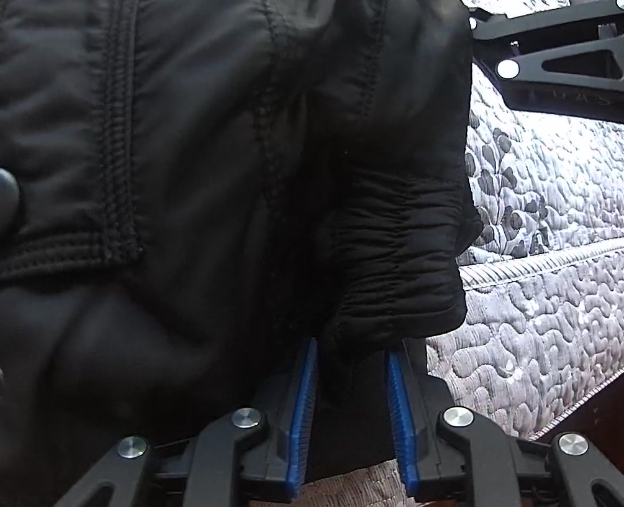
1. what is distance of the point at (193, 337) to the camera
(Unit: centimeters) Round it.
9
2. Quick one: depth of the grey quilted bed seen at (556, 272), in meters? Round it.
0.29
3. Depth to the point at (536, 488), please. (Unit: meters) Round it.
0.06
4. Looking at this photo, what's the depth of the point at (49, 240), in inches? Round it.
3
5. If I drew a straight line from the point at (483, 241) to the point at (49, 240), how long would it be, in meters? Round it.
0.26
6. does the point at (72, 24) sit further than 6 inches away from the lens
no
